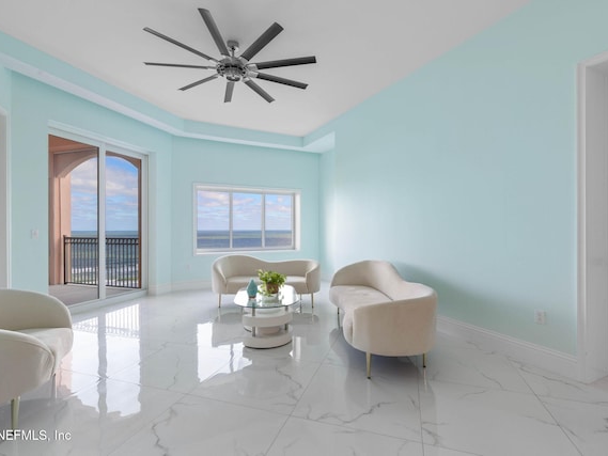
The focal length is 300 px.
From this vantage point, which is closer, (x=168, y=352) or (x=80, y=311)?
(x=168, y=352)

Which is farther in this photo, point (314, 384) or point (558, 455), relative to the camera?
point (314, 384)

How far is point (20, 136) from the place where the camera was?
3519 mm

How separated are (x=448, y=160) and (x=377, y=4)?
1753 mm

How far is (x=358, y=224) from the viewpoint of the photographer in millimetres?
5011

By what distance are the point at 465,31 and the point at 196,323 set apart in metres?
4.48

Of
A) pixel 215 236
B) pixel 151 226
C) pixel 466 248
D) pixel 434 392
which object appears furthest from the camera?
pixel 215 236

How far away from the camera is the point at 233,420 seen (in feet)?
6.26

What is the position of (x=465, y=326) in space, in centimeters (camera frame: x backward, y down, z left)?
(-331, 106, -173)

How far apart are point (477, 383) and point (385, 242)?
2253 millimetres

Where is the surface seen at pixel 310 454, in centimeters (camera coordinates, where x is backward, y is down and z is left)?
(-163, 122, -3)

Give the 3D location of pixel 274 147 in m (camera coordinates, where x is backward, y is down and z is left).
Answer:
(-6.75, -1.79, 0.68)

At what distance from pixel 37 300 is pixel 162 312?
6.78 feet

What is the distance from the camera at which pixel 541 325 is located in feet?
8.84

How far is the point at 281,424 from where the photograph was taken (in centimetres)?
187

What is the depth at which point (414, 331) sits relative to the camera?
8.20ft

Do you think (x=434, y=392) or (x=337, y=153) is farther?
(x=337, y=153)

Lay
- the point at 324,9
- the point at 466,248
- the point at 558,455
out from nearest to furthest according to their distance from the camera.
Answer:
the point at 558,455 → the point at 324,9 → the point at 466,248

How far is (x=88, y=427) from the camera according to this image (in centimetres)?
181

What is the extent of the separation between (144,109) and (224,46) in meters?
2.78

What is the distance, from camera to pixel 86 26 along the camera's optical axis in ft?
9.46

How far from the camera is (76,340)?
3211 millimetres

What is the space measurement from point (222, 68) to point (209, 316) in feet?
10.2
